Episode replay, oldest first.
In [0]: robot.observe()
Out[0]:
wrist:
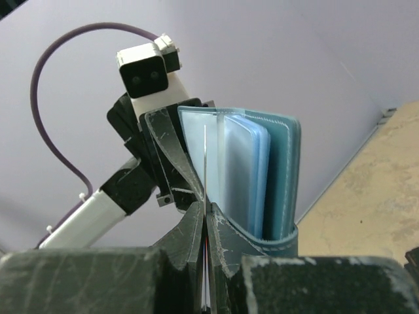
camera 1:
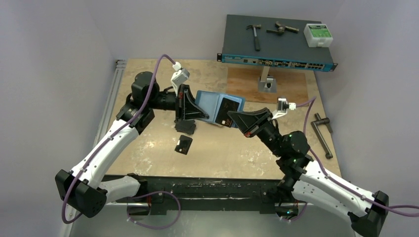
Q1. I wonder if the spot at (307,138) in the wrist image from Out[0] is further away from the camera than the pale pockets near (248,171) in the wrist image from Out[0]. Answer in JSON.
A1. {"answer": true}

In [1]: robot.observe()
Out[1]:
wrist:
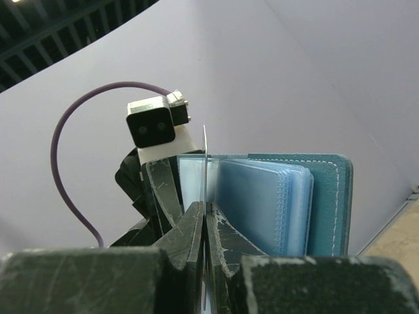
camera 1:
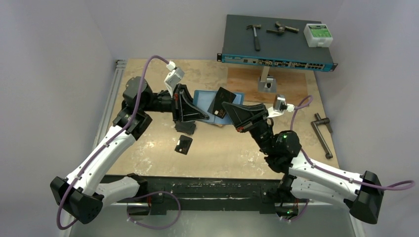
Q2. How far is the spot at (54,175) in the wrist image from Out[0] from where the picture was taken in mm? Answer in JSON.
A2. {"answer_mm": 716}

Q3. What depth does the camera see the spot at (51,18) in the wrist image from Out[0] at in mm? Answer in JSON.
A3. {"answer_mm": 708}

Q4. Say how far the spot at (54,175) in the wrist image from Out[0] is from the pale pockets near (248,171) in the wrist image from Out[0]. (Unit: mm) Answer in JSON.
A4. {"answer_mm": 725}

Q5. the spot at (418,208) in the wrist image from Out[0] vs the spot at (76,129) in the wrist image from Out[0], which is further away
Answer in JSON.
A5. {"answer": "spot at (76,129) in the wrist image from Out[0]"}

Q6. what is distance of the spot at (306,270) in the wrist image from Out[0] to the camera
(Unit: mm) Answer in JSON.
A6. {"answer_mm": 32}

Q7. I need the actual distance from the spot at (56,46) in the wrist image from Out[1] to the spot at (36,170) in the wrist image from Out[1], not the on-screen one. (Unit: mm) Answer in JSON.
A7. {"answer_mm": 3228}

